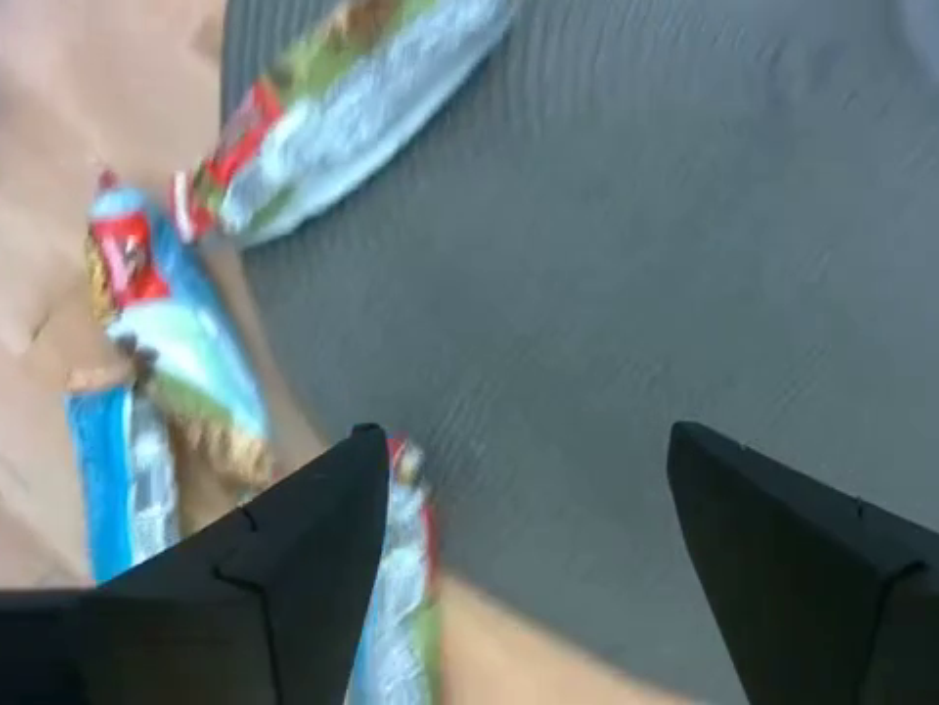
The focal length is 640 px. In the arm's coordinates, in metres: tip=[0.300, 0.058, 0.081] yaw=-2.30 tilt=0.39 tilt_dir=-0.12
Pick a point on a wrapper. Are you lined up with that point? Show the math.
Wrapper: at (362, 79)
Where the gripper would land: (588, 399)
Error right in the picture ≈ -0.065 m
Error up in the picture ≈ 0.095 m
Picture right, in the arm's axes = (cos(yaw), sin(yaw)) = (cos(-2.30), sin(-2.30)) = (-0.666, -0.746)
Picture up, in the arm's axes = (-sin(yaw), cos(yaw)) = (0.746, -0.666)
Move = error right × picture right + error up × picture up = -0.065 × (-0.666, -0.746) + 0.095 × (0.746, -0.666) = (0.114, -0.015) m
New position = tip + move = (0.300, 0.058) + (0.114, -0.015) = (0.414, 0.043) m
Length of the move = √(0.114² + (-0.015)²) = 0.115 m
Lined up (within 0.02 m)? 0.115 ≥ 0.02, so no
